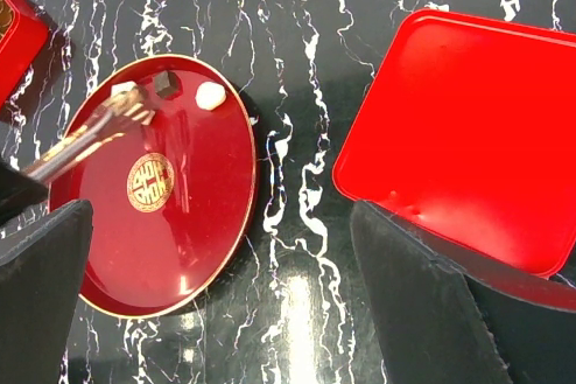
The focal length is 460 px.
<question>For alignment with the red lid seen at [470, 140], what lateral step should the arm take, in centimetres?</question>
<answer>right: 20 centimeters</answer>
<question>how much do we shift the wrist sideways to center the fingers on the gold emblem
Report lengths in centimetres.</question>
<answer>left: 8 centimeters</answer>
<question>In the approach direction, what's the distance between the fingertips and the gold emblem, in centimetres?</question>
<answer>25 centimeters</answer>
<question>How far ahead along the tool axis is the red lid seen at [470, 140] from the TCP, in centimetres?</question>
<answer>17 centimeters</answer>
